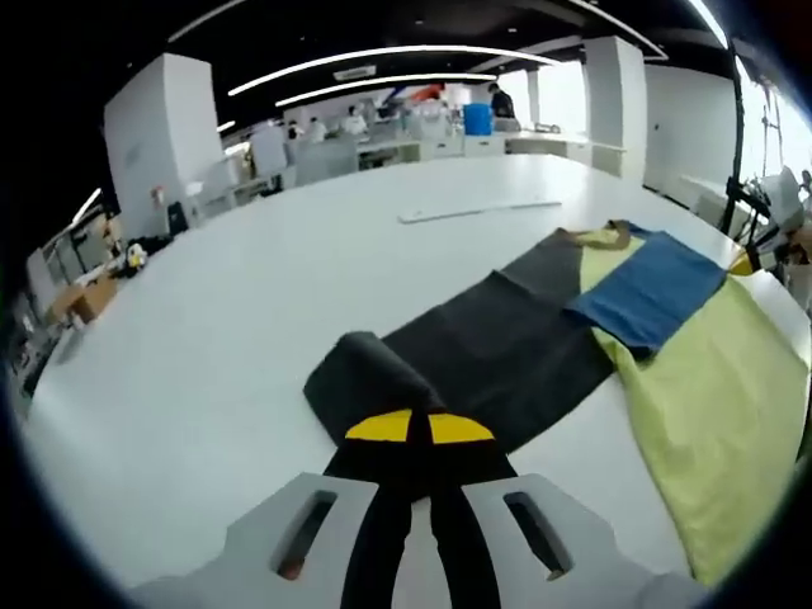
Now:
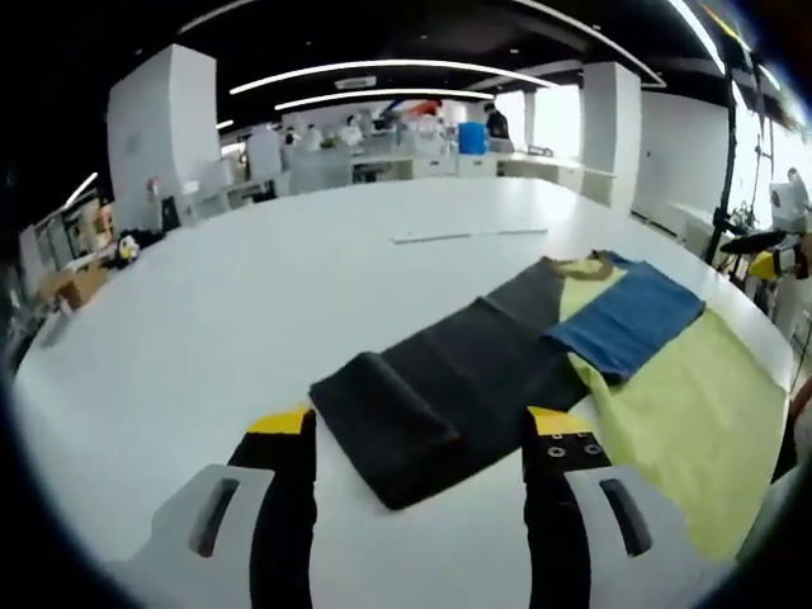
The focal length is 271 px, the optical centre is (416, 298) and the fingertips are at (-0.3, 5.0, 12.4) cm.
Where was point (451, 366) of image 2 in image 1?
[464, 345]
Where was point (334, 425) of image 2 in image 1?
[324, 415]
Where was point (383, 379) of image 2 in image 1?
[378, 362]
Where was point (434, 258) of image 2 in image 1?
[444, 235]
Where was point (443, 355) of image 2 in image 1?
[456, 334]
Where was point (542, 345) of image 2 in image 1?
[563, 320]
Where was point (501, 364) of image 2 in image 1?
[519, 342]
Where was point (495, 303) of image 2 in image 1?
[511, 277]
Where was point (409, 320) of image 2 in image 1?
[419, 300]
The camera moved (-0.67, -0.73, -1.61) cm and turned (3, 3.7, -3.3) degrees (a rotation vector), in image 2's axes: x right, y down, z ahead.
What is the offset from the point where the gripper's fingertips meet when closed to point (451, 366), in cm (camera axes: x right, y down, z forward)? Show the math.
Same point in image 1: (464, 345)
Lens distortion: small
Without the rotation = (464, 345) rotated by (-3, -3.7, 3.3) degrees = (443, 361)
Shift in x = 443 - 451 = -8 px, too small to triangulate
Depth by eye ≈ 19.8 cm
Right of the camera = (x - centre x) * depth / focal length = (451 - 416) * 19.8 / 271 = 2.6 cm
Down from the camera = (y - centre y) * depth / focal length = (366 - 298) * 19.8 / 271 = 5.0 cm
Offset = (right, down, depth) - fingertips = (2.6, 5.0, 19.8) - (-0.3, 5.0, 12.4) = (2.9, 0.0, 7.4) cm
If I closed now, would that point be between the fingertips? no
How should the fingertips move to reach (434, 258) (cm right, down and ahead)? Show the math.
Same point in image 1: (444, 235)
Lens distortion: small
Without the rotation = (444, 235) rotated by (-3, -3.7, 3.3) degrees = (429, 251)
Shift in y = 251 - 258 = -7 px, too small to triangulate
Depth by eye ≈ 36.1 cm
Right of the camera = (x - centre x) * depth / focal length = (434 - 416) * 36.1 / 271 = 2.4 cm
Down from the camera = (y - centre y) * depth / focal length = (258 - 298) * 36.1 / 271 = -5.3 cm
Offset = (right, down, depth) - fingertips = (2.4, -5.3, 36.1) - (-0.3, 5.0, 12.4) = (2.7, -10.3, 23.7) cm
If I closed now, would that point be between the fingertips? no
